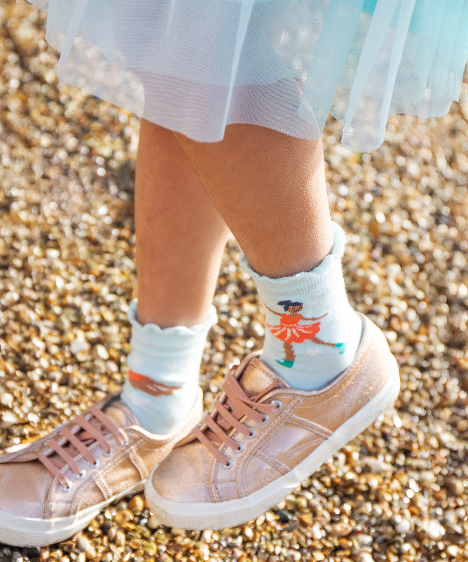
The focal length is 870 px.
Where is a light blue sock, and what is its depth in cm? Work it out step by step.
Location: (309, 321)
Edge pixels: (306, 389), (334, 222)
Span in the image = sqrt((334 - 306)^2 + (389 - 222)^2) = 169 px
Actual span ≈ 10.4 cm
Distance = focal length * actual span / span in the image = 870 * 10.4 / 169 = 53.5 cm
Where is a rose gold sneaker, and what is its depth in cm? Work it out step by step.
Location: (268, 438)
Edge pixels: (154, 512), (394, 359)
Span in the image = sqrt((394 - 154)^2 + (512 - 359)^2) = 285 px
Actual span ≈ 18.6 cm
Distance = focal length * actual span / span in the image = 870 * 18.6 / 285 = 56.8 cm
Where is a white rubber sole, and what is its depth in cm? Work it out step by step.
Location: (277, 486)
Edge pixels: (165, 524), (398, 391)
Span in the image = sqrt((398 - 165)^2 + (524 - 391)^2) = 268 px
Actual span ≈ 17.6 cm
Distance = focal length * actual span / span in the image = 870 * 17.6 / 268 = 57.1 cm
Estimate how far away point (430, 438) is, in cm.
70.7
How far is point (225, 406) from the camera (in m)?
0.584
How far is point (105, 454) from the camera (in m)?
0.578
